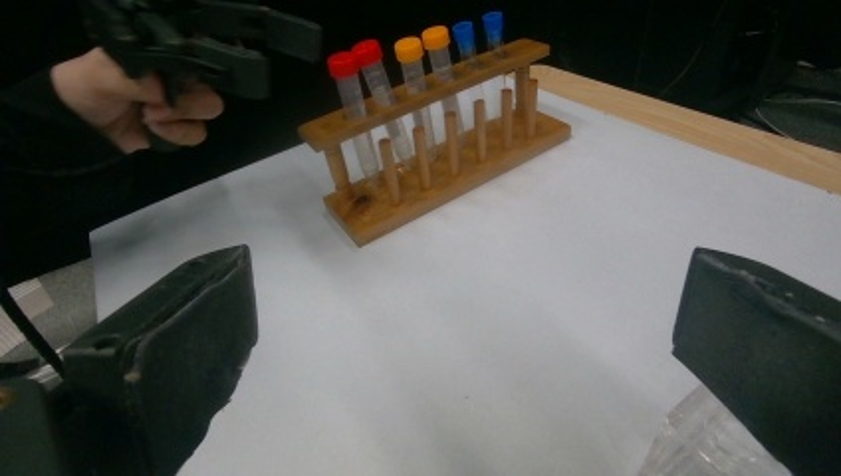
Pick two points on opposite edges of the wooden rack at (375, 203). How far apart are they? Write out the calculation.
Real size ≈ 19.6 cm
Opposite edges: (336, 183), (537, 103)
Apparent size = √((537 - 336)² + (183 - 103)²) = 216 px
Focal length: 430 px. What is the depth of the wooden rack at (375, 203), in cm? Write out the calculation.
Distance = focal length × real size / apparent size = 430 × 19.6 / 216 = 39.0 cm
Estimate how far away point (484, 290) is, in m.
0.30
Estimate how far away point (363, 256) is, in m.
0.34
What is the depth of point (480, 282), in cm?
30.4
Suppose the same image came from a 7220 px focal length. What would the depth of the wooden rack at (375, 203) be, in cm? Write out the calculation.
Distance = focal length × real size / apparent size = 7220 × 19.6 / 216 = 655.1 cm
